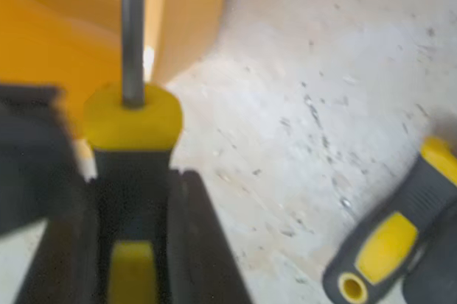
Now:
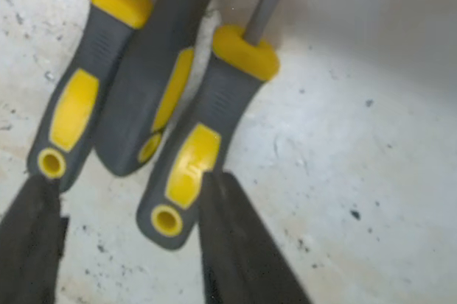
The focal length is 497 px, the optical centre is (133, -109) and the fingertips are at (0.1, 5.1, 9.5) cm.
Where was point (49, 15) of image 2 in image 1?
[358, 148]
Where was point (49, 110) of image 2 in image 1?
[354, 238]
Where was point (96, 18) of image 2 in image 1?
[423, 172]
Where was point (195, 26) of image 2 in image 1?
out of view
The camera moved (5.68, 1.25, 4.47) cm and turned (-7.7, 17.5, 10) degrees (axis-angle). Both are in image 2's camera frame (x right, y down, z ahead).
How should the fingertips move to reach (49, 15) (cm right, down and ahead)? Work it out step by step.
Same point in image 1: (358, 148)
Lens distortion: small
Without the rotation = (358, 148) rotated by (7.7, -17.5, -10) degrees = (216, 26)
Disparity in x = 216 − 49 = 167 px
Pixels from centre = 216 − 133 = 83 px
Depth = (focal length × move right − pixels from centre × move ahead) ÷ disparity = (497 × 5.68 − 83 × 4.47) ÷ 167 = (2822.96 − 371.01) ÷ 167 = 2451.95 ÷ 167 = 14.7 cm
Right of the camera ≈ -2.5 cm
Down from the camera ≈ 3.4 cm
Offset = (right, down, depth) − fingertips = (-2.5, 3.4, 14.7) − (0.1, 5.1, 9.5) = (-2.6, -1.7, 5.2) cm
Is that point where the fingertips would close? no
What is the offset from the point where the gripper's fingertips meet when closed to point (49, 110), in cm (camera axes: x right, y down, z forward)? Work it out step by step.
Same point in image 1: (354, 238)
Lens distortion: small
Without the rotation = (354, 238) rotated by (7.7, -17.5, -10) degrees = (222, 98)
Disparity in x = 222 − 49 = 173 px
Pixels from centre = 222 − 133 = 89 px
Depth = (focal length × move right − pixels from centre × move ahead) ÷ disparity = (497 × 5.68 − 89 × 4.47) ÷ 173 = (2822.96 − 397.83) ÷ 173 = 2425.13 ÷ 173 = 14.0 cm
Right of the camera ≈ -2.4 cm
Down from the camera ≈ 5.8 cm
Offset = (right, down, depth) − fingertips = (-2.4, 5.8, 14.0) − (0.1, 5.1, 9.5) = (-2.5, 0.7, 4.5) cm
Is that point where the fingertips would close? no
